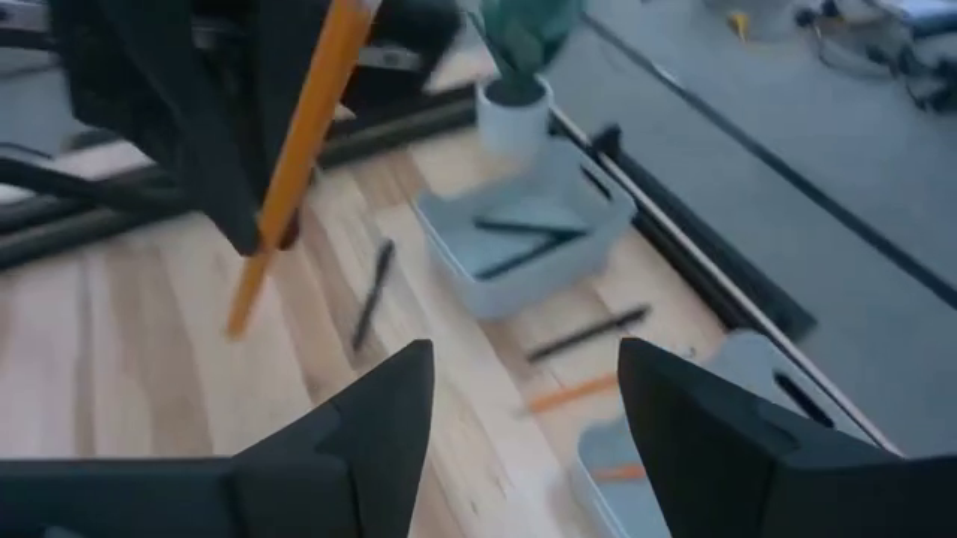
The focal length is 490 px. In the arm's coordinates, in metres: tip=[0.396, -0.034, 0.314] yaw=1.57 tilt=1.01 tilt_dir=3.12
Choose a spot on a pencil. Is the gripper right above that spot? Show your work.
Pencil: at (287, 186)
Spot straight below the gripper: below the image
Offset right in the image: about -0.057 m
Offset up in the image: about 0.035 m
Image right, in the arm's axes = (cos(yaw), sin(yaw)) = (cos(1.57), sin(1.57)) = (0.001, 1.000)
Image up, in the arm's axes = (-sin(yaw), cos(yaw)) = (-1.000, 0.001)
Move = offset right * image right + offset up * image up = -0.057 * (0.001, 1.000) + 0.035 * (-1.000, 0.001) = (-0.035, -0.057) m
New position = tip + move = (0.396, -0.034) + (-0.035, -0.057) = (0.361, -0.091) m
Distance to move = sqrt((-0.035)^2 + (-0.057)^2) = 0.067 m
Lined up (within 0.02 m)? 0.067 >= 0.02, so no
